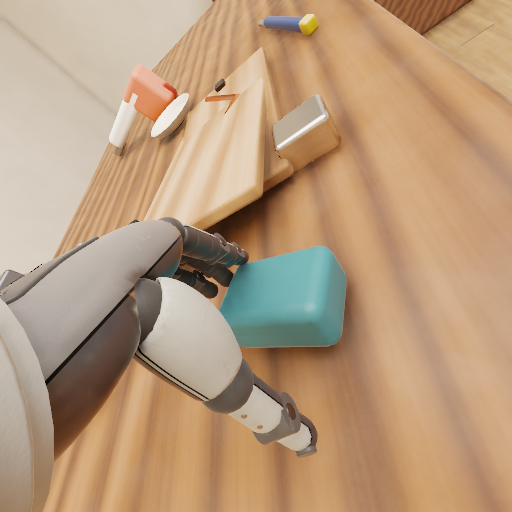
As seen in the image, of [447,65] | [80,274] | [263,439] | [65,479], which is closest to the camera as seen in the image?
[80,274]

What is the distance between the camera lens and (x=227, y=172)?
0.235 m

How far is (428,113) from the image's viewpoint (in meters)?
0.194

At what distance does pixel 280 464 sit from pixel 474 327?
0.116 metres

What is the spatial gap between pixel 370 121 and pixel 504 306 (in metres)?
0.168

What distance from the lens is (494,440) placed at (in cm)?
10.4

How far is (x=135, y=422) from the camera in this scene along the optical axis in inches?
8.91

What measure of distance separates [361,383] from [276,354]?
55mm

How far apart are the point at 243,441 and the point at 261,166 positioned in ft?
0.616

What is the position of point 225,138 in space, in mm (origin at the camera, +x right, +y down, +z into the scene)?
(-32, -125, 296)

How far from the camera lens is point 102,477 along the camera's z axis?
0.720 ft

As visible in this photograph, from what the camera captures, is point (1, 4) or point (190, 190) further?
point (1, 4)

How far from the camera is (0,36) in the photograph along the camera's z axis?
1.758 metres

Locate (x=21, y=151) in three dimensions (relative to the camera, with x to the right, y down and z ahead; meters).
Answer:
(-1.315, -0.586, 1.565)

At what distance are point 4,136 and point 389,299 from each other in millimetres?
2103

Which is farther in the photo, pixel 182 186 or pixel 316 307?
pixel 182 186

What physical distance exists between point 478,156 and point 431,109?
0.190 ft

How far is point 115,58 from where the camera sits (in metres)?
2.026

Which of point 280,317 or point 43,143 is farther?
point 43,143

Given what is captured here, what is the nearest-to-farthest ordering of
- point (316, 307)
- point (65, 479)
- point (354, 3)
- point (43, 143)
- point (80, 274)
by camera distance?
point (80, 274) < point (316, 307) < point (65, 479) < point (354, 3) < point (43, 143)

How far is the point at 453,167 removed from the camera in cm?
16.4

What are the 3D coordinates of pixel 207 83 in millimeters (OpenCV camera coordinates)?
(-100, -355, 575)

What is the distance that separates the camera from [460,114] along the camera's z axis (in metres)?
0.178
